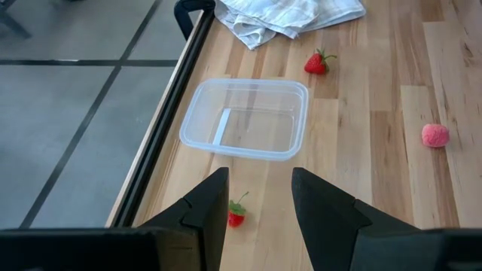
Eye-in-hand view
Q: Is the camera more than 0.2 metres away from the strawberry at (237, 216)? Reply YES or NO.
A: YES
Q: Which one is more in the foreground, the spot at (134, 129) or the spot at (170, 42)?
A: spot at (134, 129)
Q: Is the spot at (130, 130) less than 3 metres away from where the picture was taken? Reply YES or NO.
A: YES
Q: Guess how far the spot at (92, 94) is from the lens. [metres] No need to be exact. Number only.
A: 1.9
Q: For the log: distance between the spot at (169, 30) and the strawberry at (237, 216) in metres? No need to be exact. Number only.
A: 2.2
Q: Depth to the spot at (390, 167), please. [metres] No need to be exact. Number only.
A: 0.3
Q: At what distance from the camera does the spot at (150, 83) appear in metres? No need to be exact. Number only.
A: 1.8
